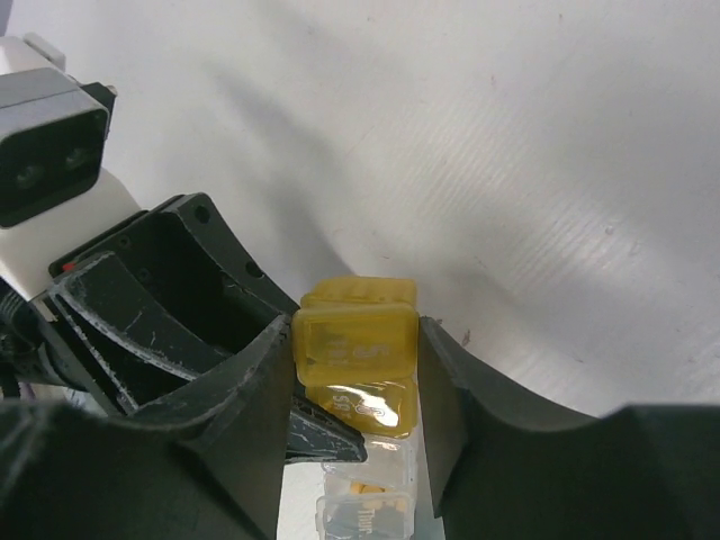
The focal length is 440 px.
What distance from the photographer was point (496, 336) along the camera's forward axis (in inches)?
8.07

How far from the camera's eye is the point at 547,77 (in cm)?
18.9

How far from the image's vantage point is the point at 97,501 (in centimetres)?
4.2

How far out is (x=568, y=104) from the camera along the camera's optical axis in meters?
0.18

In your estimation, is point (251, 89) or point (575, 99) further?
point (251, 89)

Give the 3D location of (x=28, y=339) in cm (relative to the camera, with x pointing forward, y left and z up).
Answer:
(19.7, 15.1, -3.0)

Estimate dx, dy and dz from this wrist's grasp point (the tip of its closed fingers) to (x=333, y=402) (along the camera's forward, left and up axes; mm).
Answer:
(13, 9, -30)

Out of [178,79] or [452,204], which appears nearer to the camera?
[452,204]

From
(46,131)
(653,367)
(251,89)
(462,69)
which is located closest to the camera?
(46,131)

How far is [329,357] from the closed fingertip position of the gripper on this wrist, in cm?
1.6

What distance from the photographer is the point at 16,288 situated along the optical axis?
0.15m

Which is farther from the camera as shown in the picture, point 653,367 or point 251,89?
point 251,89

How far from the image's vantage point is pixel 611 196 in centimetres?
17.8

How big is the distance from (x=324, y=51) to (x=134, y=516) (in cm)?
25.8

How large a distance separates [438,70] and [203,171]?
0.18m

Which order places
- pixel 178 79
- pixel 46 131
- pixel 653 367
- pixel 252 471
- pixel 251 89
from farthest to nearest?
pixel 178 79 > pixel 251 89 > pixel 653 367 > pixel 46 131 > pixel 252 471

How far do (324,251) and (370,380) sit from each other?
0.418 ft

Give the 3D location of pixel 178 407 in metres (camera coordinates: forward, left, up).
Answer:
(0.073, 0.031, -0.023)

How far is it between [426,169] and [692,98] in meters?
0.11

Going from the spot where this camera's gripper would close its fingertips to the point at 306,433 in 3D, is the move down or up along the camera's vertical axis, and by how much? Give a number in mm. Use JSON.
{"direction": "down", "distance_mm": 42}

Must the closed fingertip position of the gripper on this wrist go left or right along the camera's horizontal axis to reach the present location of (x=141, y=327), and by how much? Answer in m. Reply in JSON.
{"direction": "left", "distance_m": 0.075}

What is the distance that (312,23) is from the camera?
0.848 ft

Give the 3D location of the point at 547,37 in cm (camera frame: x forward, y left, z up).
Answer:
(18.9, -8.1, 10.3)

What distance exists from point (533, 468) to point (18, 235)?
0.573 feet

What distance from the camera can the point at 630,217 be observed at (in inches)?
6.86

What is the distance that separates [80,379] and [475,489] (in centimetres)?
16.0

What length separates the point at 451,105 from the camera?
0.21m
